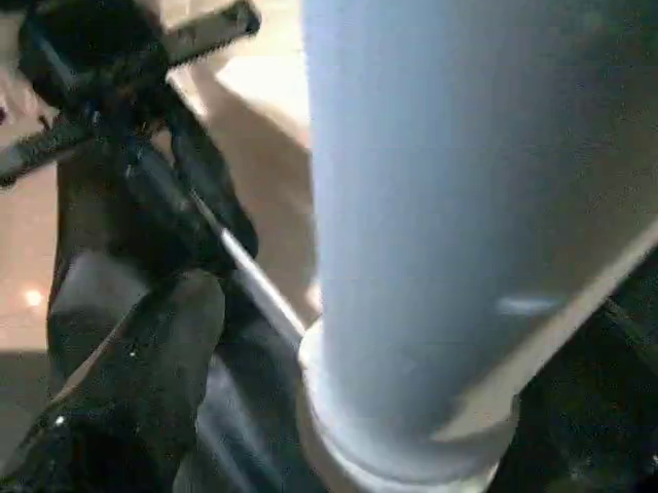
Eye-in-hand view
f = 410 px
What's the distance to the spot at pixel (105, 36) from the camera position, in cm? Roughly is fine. 16cm
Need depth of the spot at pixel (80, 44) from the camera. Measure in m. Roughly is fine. 0.16m
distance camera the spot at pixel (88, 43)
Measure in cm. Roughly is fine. 16cm
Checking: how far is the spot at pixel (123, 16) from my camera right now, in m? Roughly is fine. 0.17m
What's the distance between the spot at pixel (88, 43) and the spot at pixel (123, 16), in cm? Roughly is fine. 2cm
